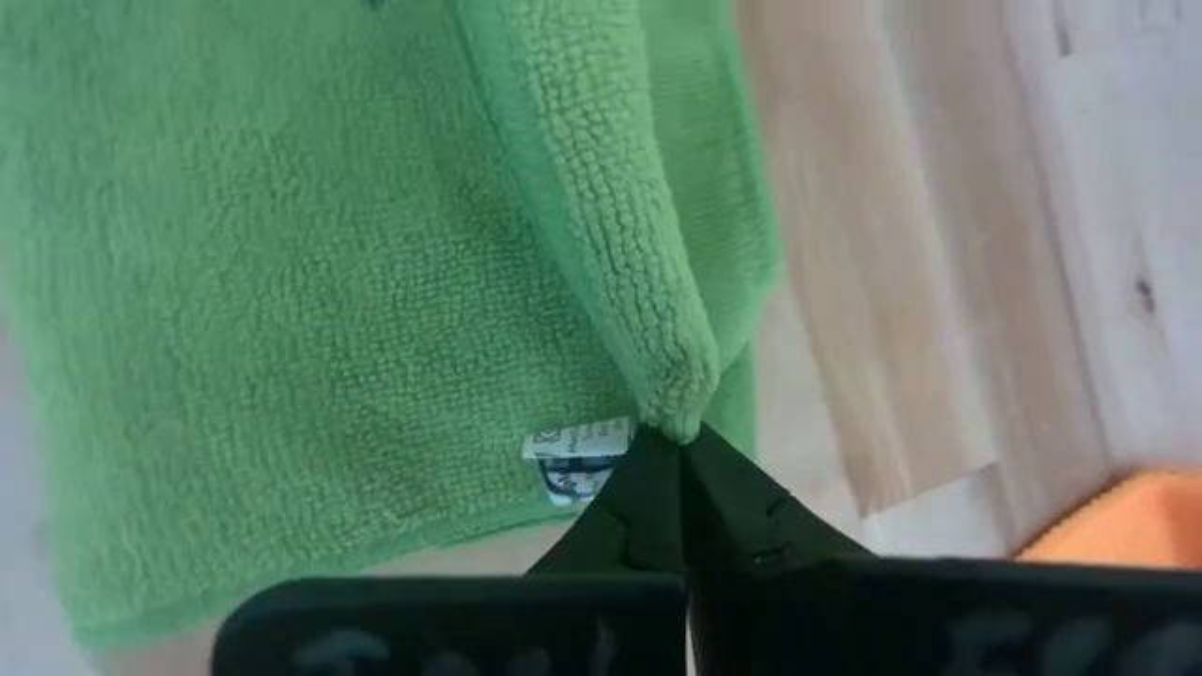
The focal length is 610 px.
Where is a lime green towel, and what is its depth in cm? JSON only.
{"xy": [322, 282], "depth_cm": 12.9}
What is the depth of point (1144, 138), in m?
0.165
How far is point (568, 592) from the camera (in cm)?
3.5
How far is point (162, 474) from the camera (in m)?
0.125
